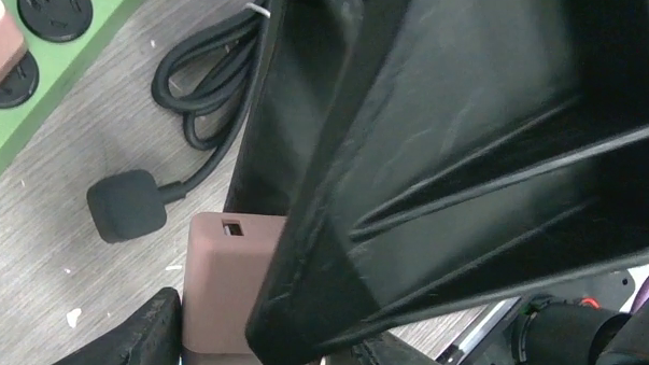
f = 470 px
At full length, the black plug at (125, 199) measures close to 0.053 meters.
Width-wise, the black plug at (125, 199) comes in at 0.034 meters.
